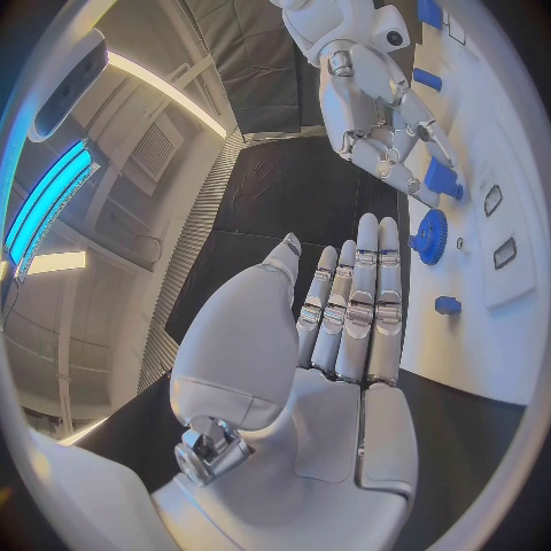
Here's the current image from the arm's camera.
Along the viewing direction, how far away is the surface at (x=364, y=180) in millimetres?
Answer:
733 millimeters.
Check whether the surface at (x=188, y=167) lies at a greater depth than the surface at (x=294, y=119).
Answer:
Yes.
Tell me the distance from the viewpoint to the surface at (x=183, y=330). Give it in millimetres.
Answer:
1000 millimeters.
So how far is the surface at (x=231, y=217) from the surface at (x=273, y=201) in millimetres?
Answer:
351 millimeters.
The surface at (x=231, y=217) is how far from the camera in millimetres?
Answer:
1102 millimeters.
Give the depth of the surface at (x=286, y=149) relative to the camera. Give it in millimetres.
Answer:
1038 millimeters.
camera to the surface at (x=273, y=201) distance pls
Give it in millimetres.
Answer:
964 millimeters.
